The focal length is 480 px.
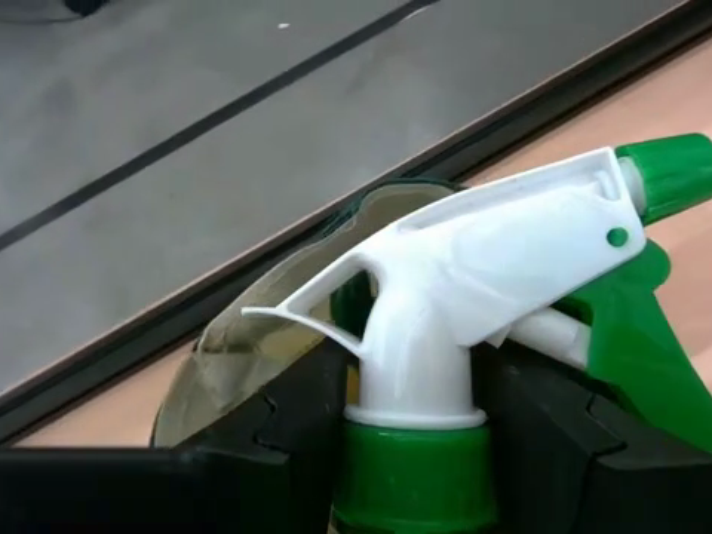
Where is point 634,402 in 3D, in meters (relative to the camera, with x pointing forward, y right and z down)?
(0.085, 0.050, 0.024)

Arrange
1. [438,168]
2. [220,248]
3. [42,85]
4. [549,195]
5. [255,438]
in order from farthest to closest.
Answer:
[42,85] > [220,248] > [438,168] > [549,195] > [255,438]

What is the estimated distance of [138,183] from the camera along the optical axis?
157.6cm

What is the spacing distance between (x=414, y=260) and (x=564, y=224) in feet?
0.09

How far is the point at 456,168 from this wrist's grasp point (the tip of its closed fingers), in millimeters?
194

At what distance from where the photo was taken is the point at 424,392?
7.8 centimetres

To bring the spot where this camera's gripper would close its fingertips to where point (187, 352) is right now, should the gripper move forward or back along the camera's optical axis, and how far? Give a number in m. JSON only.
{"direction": "forward", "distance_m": 0.170}

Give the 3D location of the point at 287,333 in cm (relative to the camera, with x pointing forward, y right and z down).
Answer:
(10.0, -1.4, 1.4)

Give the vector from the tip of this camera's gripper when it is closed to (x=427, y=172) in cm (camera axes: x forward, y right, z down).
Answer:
(17.2, 3.0, -7.5)

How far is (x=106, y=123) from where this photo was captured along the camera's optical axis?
175.1cm

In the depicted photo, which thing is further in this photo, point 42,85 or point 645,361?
point 42,85

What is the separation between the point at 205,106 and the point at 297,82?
1.097ft

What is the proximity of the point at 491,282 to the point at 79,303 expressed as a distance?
1551mm

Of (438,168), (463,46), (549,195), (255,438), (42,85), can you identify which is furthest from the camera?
(42,85)

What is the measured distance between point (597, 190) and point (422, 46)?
1.71 m

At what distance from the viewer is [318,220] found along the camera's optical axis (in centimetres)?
28.1

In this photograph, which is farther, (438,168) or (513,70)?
(513,70)

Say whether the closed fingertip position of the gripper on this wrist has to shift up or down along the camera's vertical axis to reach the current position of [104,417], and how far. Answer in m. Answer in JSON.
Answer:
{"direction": "down", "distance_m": 0.065}

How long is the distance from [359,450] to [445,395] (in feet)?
0.05

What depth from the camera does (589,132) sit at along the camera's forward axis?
288 mm

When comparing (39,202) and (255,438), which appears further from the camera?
(39,202)

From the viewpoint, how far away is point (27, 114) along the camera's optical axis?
1.88 m

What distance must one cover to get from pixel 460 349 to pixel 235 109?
68.13 inches

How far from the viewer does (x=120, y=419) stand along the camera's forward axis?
0.27 metres

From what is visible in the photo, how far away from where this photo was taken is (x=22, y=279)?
147.8cm

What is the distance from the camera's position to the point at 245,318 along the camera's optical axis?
0.10m

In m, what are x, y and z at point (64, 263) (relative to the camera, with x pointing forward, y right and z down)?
(1.474, -0.891, -0.011)
